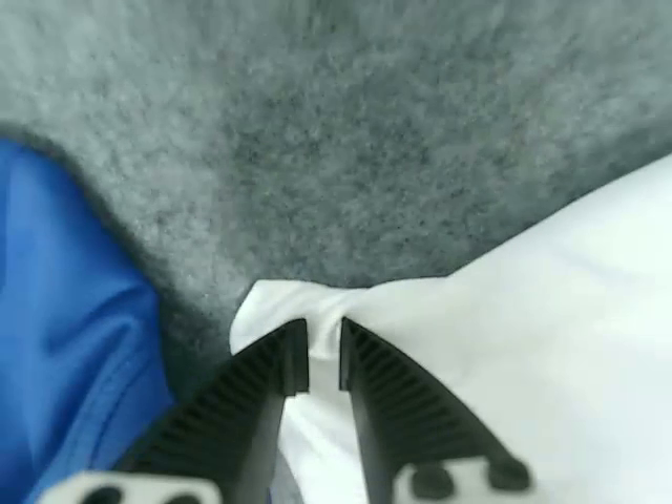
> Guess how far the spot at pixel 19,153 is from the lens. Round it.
12 cm.
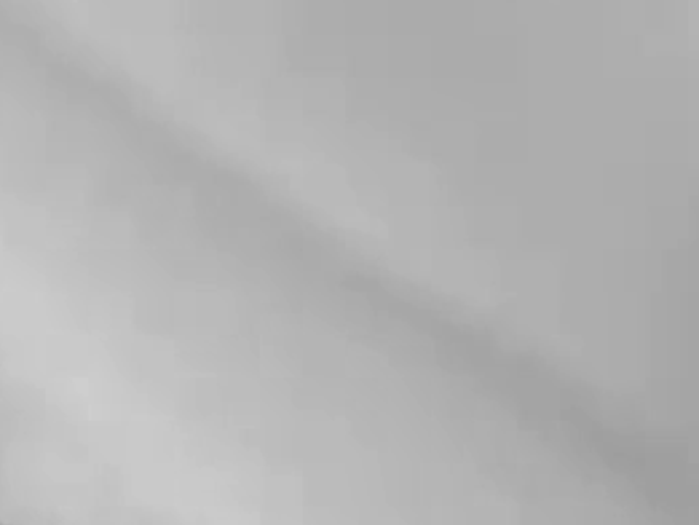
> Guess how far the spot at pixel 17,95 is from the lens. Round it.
10 cm.
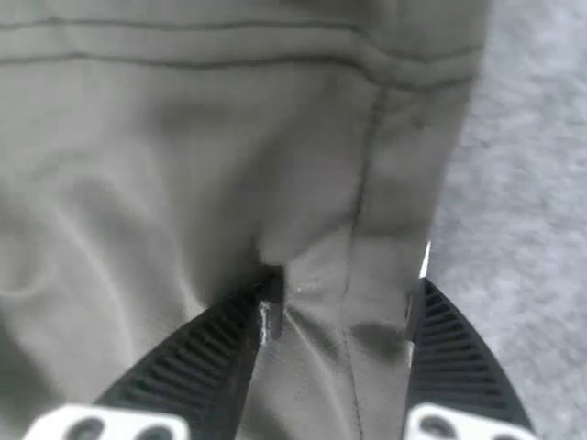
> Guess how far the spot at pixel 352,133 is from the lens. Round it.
10 cm.
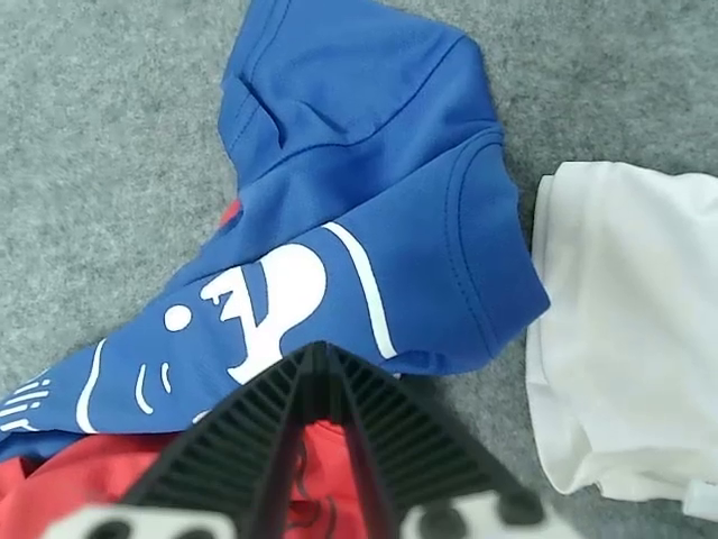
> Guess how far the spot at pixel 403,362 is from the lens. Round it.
17 cm.
